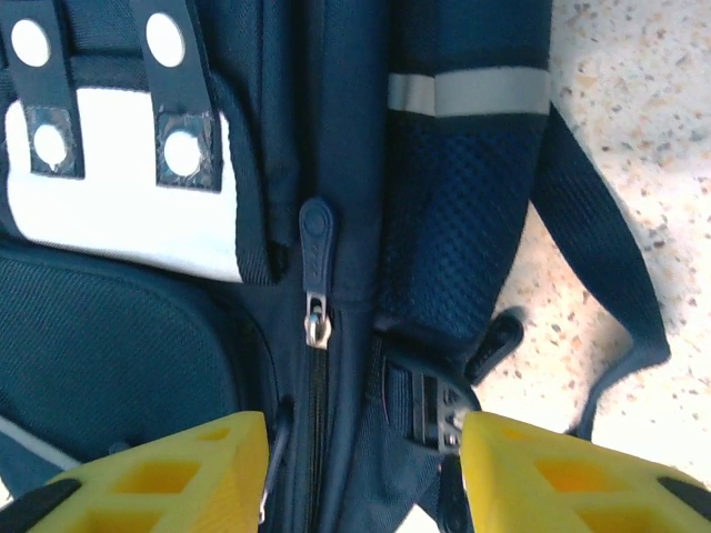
Distance from camera to the surface at x=593, y=205: does it exceed 0.08 metres? (yes/no) -> Yes.
depth from camera for the surface at x=619, y=426 -> 0.156 metres.
Tell me the distance from the viewpoint to the surface at x=81, y=328. -> 0.175 metres.
What's the camera depth reading for the surface at x=357, y=272? -> 0.138 metres.
how about the surface at x=272, y=456, is it farther than 0.1 metres from the camera
(yes/no) -> Yes.
What's the length of the vector from the surface at x=8, y=355 to the surface at x=619, y=426? -> 0.263 metres.
What distance separates the surface at x=8, y=355 from the camera? -> 0.201 metres.
Estimate how far from the lens the surface at x=538, y=463 is. -> 0.069 metres.
